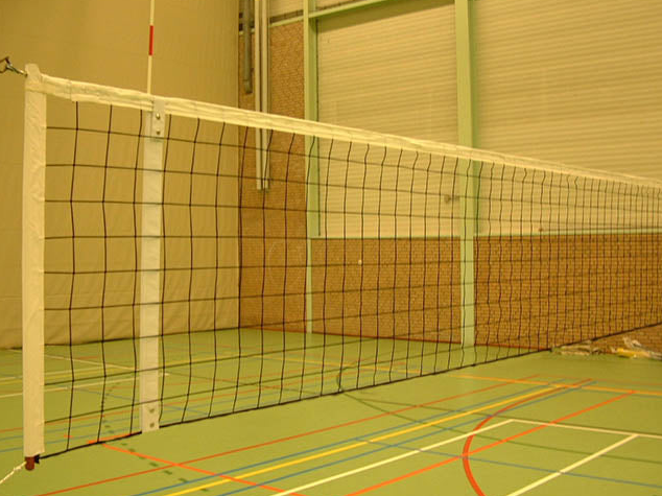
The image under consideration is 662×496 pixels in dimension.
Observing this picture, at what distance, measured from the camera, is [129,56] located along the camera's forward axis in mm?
11373

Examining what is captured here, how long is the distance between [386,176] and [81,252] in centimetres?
450

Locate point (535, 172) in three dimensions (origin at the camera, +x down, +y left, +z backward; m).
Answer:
(-1.00, -2.73, -10.36)

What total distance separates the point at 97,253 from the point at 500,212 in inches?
223

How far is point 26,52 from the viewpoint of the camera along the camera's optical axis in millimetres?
10202

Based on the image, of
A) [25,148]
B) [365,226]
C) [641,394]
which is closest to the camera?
[25,148]

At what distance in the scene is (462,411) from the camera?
613 centimetres

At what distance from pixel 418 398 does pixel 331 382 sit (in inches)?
42.6

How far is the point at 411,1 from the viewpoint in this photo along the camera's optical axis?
1121 centimetres

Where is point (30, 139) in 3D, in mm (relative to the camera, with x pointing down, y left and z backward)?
(-428, 1184, -3037)

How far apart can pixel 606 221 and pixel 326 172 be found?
14.0ft

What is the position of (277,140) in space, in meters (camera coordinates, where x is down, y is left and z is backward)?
(-1.72, 0.86, -12.35)

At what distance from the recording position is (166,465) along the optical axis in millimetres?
4660

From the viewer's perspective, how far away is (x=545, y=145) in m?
9.97

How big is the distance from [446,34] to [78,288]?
6.25 m

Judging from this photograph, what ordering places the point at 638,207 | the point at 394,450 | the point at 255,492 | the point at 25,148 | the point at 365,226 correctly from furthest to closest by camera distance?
the point at 365,226, the point at 638,207, the point at 394,450, the point at 255,492, the point at 25,148

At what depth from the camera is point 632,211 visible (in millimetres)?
9412

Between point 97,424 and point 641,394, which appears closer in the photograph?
point 97,424

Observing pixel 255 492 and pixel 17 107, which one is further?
pixel 17 107

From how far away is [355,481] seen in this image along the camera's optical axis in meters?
4.26

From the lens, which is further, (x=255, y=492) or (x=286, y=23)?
(x=286, y=23)

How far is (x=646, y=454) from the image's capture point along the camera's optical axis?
15.8 ft

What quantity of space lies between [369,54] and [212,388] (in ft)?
21.2
